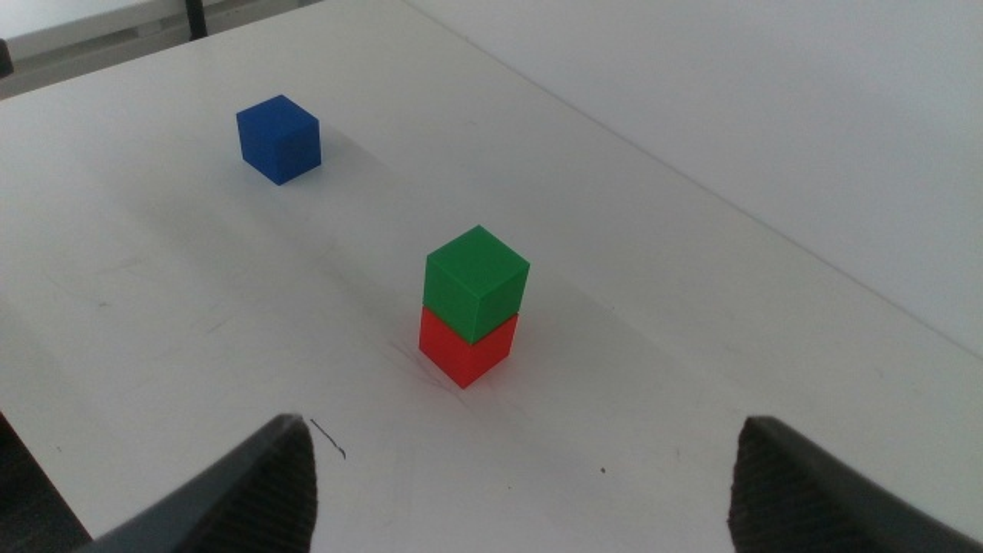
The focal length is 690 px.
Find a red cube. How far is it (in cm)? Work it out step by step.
Position in the image: (466, 360)
Edges: (419, 346), (509, 352)
Size in pixels = √((509 − 419)² + (352 − 346)²) = 90 px
Physical size ≈ 6.8 cm
Depth = focal length × physical size ÷ size in pixels = 690 × 6.8 ÷ 90 = 52.1 cm
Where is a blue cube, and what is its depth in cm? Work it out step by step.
Position in the image: (278, 128)
Edges: (264, 101), (296, 176)
Size in pixels = √((296 − 264)² + (176 − 101)²) = 82 px
Physical size ≈ 7.0 cm
Depth = focal length × physical size ÷ size in pixels = 690 × 7.0 ÷ 82 = 58.9 cm
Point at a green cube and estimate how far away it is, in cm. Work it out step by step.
Position in the image: (476, 269)
Edges: (437, 250), (512, 314)
Size in pixels = √((512 − 437)² + (314 − 250)²) = 99 px
Physical size ≈ 7.0 cm
Depth = focal length × physical size ÷ size in pixels = 690 × 7.0 ÷ 99 = 48.8 cm
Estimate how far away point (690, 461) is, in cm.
49.5
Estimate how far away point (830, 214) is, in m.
0.641
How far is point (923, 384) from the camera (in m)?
0.576
